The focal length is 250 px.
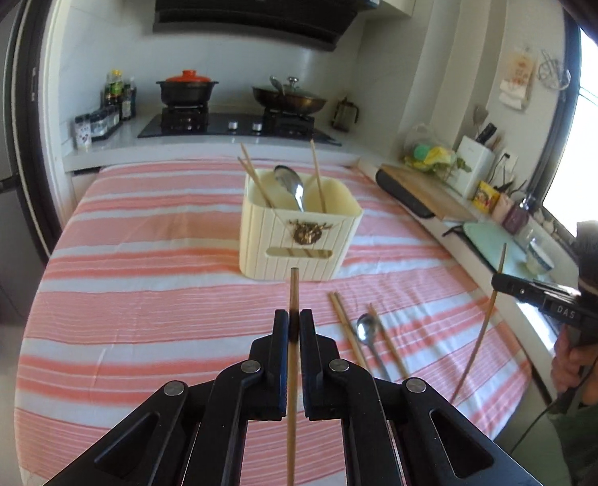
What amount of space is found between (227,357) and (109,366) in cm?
14.8

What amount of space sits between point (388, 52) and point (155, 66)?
3.609 feet

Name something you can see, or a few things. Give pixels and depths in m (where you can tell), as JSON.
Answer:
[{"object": "cream utensil holder", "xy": [299, 240], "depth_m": 0.326}, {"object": "metal spoon", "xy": [367, 333], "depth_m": 0.313}, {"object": "wooden chopstick", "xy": [293, 285]}, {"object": "pink-and-white striped cloth", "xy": [152, 293], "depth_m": 0.292}]

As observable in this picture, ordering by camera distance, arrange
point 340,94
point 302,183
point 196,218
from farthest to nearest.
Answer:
point 340,94 > point 196,218 > point 302,183

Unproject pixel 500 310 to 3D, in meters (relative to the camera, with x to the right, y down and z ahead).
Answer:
(0.456, 0.145, 0.406)

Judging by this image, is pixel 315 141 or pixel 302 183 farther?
pixel 315 141

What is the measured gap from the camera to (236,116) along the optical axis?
992 mm

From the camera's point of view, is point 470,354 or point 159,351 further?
point 470,354

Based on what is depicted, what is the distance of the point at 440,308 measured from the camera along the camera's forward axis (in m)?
0.399

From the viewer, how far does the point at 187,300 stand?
0.300 m

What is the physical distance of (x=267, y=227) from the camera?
308 mm

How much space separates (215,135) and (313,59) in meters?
0.786

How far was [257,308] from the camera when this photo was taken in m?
0.321

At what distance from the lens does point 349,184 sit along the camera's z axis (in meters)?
0.746

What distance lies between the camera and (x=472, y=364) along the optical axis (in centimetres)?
30.4

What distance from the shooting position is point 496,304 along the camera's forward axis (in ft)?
1.376

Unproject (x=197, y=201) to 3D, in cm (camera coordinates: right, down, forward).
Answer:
(-21.2, -8.9, 48.9)

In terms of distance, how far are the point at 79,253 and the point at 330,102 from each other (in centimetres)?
135.9
